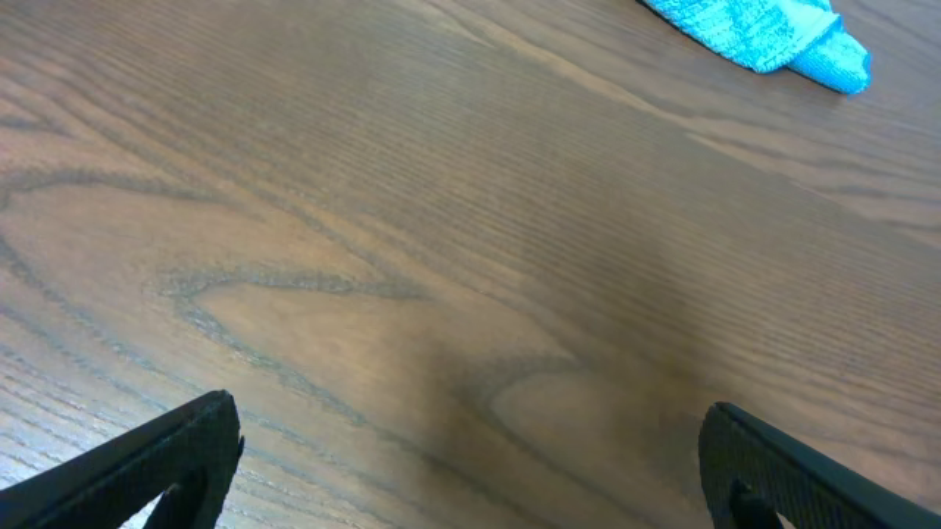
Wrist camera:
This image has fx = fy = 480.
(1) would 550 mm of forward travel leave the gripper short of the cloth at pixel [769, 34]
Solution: no
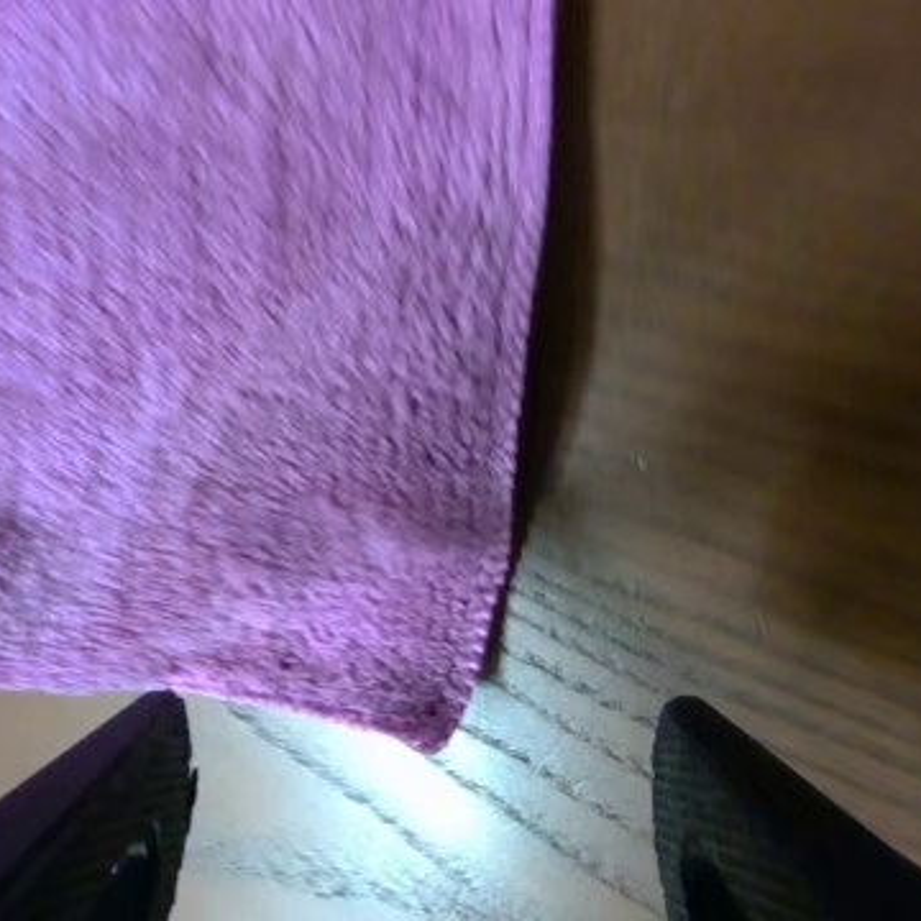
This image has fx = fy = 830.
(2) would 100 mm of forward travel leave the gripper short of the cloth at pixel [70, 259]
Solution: no
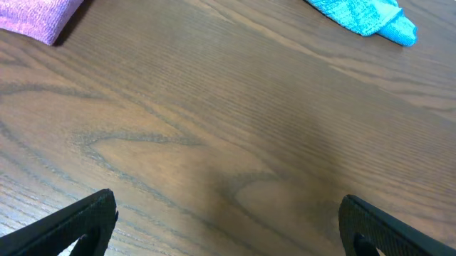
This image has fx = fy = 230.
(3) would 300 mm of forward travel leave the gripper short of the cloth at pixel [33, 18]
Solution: no
